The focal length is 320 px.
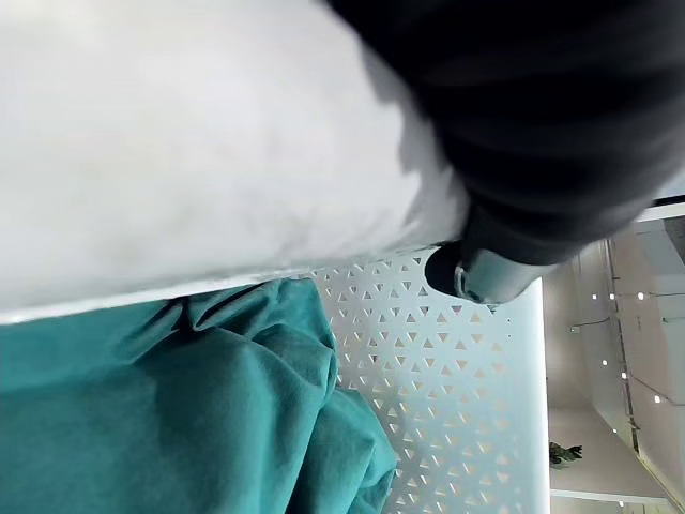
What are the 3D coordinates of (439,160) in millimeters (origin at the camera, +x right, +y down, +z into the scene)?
(18, -21, 64)

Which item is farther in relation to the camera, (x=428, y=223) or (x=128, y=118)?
(x=428, y=223)

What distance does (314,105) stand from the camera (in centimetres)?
5.0

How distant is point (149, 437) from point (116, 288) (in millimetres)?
49

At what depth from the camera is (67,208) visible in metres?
0.040

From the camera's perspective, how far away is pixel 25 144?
0.036 metres

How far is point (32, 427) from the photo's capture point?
6.8cm

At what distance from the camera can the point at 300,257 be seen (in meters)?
0.066

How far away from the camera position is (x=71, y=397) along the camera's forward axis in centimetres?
7.6

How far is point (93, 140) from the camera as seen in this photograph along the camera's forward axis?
39 mm

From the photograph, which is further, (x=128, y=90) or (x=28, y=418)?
(x=28, y=418)

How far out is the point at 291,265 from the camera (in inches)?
2.62

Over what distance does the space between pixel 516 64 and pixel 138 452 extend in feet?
0.346

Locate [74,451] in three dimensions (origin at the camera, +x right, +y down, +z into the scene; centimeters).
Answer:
(-6.0, 3.9, 6.9)

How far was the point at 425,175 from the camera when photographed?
2.54 inches

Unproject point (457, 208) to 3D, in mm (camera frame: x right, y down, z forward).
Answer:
(24, -13, 72)

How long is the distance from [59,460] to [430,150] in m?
0.099

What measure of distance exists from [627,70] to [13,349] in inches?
4.72

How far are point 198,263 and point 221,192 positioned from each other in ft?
0.044

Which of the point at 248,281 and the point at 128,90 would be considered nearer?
the point at 128,90

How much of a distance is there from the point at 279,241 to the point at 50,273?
0.032 metres
